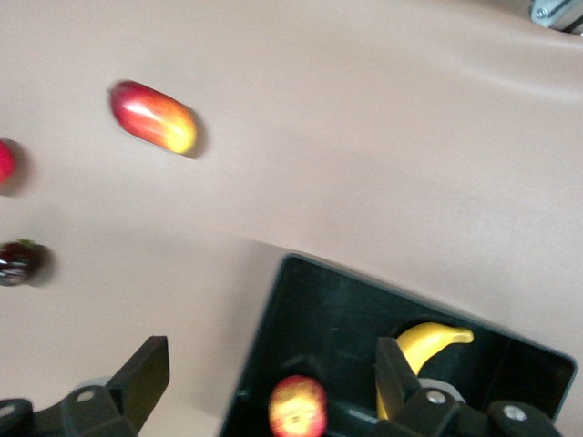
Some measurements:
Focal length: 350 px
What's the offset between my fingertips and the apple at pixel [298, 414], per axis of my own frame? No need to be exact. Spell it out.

Fourteen millimetres right, one hundred eighty-three millimetres down, two hundred twenty-nine millimetres forward.

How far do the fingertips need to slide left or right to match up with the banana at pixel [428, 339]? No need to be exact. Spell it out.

One hundred seventy-one millimetres right.

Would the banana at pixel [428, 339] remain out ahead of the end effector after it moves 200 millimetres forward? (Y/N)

Y.

